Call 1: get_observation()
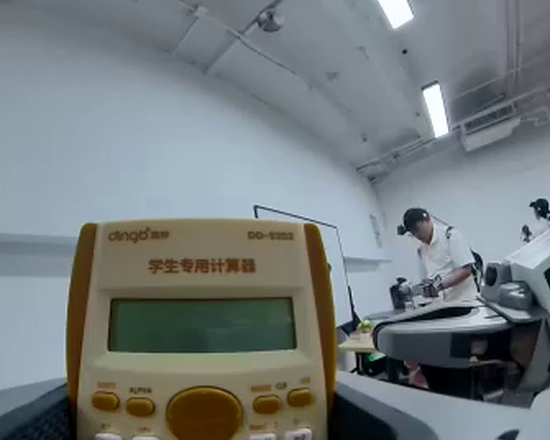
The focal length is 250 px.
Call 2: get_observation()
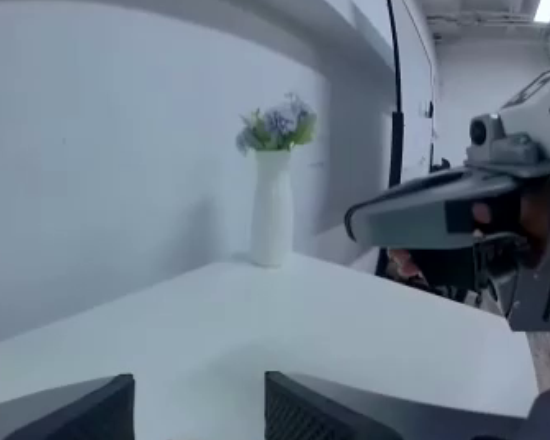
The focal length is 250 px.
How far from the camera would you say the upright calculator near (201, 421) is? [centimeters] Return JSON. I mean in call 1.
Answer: {"answer_cm": 5.4}
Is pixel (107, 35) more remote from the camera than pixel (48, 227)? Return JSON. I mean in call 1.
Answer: {"answer": true}
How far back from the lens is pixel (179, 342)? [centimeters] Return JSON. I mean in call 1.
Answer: {"answer_cm": 6.3}
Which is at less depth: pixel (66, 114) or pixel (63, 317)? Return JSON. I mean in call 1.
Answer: {"answer": "pixel (63, 317)"}
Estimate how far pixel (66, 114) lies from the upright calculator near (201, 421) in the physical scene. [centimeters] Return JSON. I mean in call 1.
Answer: {"answer_cm": 143.4}
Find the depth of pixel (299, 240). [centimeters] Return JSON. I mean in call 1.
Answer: {"answer_cm": 8.8}
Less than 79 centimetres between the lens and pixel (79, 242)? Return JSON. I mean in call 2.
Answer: {"answer": true}
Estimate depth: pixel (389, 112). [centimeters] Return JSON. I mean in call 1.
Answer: {"answer_cm": 340.1}
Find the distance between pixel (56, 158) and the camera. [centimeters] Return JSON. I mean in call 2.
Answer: {"answer_cm": 32.6}
